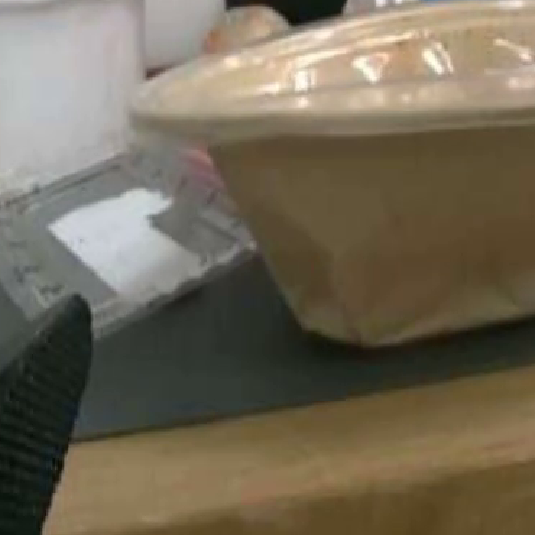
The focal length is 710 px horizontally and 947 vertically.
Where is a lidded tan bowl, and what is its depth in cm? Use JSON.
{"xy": [470, 155], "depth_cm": 16.9}
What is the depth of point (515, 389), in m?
0.188
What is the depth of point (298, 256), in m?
0.196
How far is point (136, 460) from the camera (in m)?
0.180
